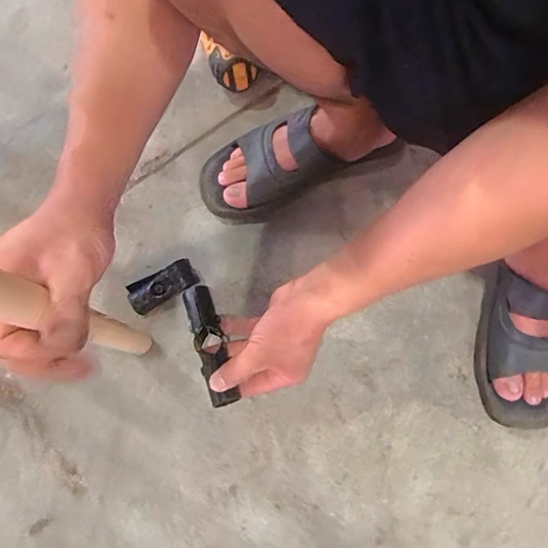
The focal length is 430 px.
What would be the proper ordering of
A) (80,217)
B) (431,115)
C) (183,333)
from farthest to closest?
(183,333), (431,115), (80,217)

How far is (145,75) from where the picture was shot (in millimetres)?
346

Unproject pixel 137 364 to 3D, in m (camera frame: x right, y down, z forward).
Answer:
(-0.160, 0.107, 0.515)

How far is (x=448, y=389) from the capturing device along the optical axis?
1.643ft

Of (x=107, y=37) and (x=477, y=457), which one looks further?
(x=477, y=457)

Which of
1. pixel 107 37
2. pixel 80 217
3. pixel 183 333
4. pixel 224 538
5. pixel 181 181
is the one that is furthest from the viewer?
pixel 181 181

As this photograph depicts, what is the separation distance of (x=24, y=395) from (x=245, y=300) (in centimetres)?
27.7

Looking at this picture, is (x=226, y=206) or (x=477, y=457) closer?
(x=477, y=457)

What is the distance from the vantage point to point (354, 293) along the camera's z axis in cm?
37.0

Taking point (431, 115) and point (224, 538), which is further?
point (224, 538)

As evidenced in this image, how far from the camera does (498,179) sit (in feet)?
0.943

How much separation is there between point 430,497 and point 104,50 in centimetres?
53.3

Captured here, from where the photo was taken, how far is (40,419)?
50.3cm

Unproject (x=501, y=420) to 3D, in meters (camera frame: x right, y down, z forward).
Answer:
(0.263, 0.169, 0.477)

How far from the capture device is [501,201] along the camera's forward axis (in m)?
0.287

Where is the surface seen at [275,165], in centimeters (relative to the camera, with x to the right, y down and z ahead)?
(0.3, -14.0, 55.2)

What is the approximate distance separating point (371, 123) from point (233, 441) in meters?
0.403

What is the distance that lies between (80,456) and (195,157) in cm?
40.0

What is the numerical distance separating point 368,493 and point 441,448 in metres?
0.099

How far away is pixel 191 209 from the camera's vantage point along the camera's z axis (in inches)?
23.02

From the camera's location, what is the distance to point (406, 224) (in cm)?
34.0

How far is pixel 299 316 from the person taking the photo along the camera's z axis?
39.8 cm

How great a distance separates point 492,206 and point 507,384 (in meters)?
0.276
